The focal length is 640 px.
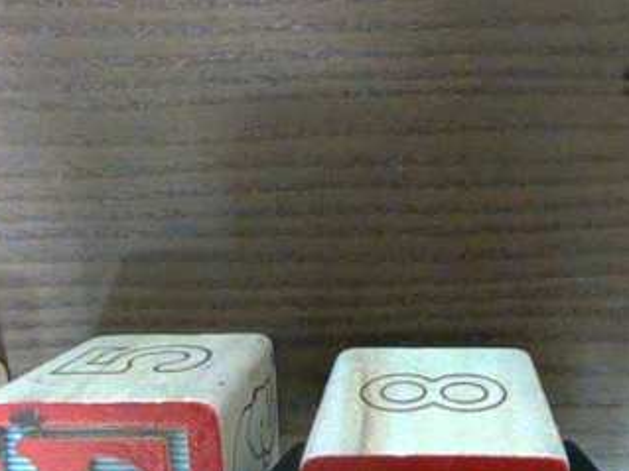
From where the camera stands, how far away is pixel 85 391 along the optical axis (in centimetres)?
8.2

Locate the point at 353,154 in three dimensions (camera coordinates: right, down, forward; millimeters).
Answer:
(6, -13, 101)

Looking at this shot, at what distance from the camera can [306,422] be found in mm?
106

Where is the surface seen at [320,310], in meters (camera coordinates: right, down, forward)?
(0.001, 0.012, 0.104)

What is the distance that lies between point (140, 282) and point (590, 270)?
0.236 feet

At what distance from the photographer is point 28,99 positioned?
0.11m

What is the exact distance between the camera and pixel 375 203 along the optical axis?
0.10 metres

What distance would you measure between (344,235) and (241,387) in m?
0.03

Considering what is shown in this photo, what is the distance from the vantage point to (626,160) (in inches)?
3.69

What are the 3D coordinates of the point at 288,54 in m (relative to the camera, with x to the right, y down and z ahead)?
(-0.003, -0.028, 0.100)

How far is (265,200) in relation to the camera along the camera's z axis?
10.4 centimetres

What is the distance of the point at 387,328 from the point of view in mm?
103

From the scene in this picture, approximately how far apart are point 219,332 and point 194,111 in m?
0.04

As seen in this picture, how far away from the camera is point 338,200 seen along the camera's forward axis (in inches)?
4.01

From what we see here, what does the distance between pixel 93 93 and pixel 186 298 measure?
35mm

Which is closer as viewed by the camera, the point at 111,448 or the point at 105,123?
the point at 111,448

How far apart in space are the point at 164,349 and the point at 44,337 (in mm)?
25

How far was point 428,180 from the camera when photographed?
99 millimetres

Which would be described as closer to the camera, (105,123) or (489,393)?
(489,393)

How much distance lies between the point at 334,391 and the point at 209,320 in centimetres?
3.0

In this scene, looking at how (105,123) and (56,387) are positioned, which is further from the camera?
(105,123)
